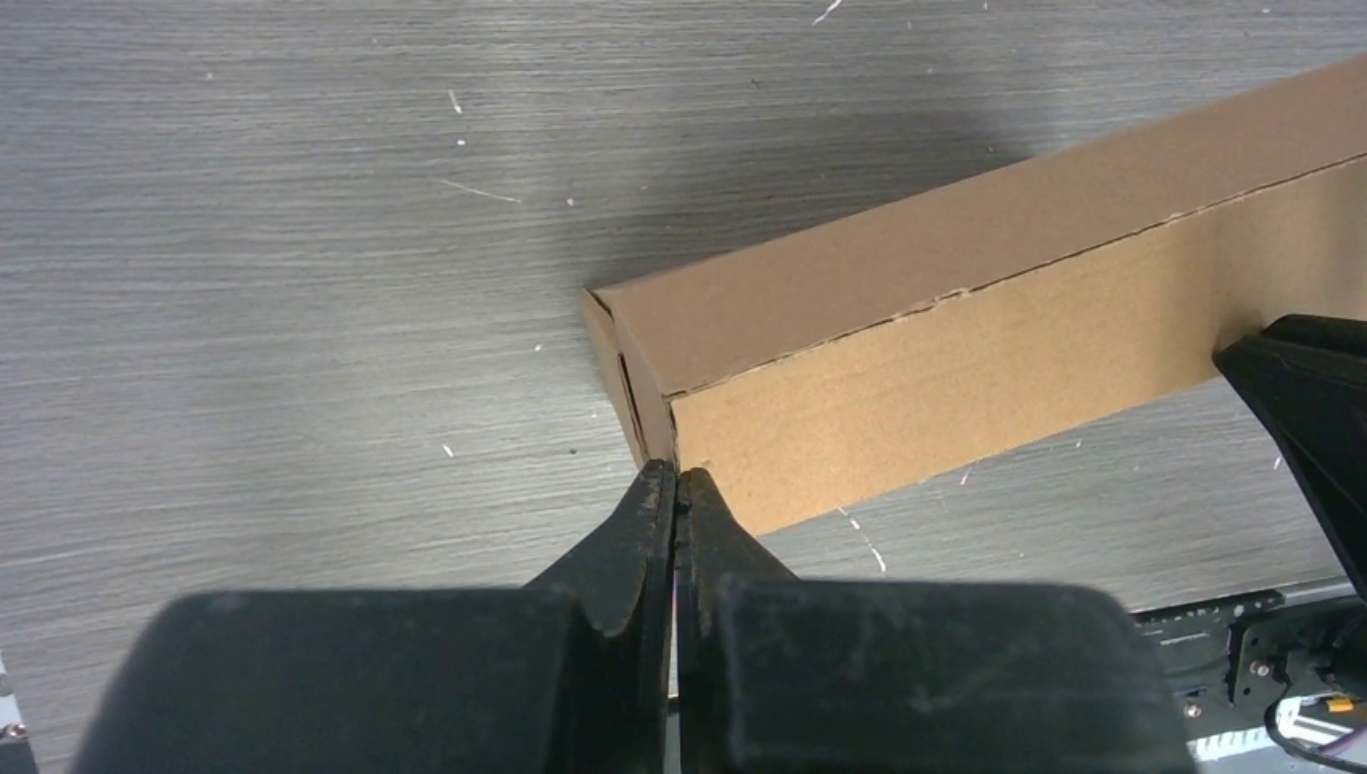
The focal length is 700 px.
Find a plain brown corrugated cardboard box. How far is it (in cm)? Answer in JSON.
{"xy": [837, 362], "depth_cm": 18.2}
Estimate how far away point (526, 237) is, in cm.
33.7
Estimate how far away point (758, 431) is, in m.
0.180
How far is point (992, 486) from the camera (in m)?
0.423
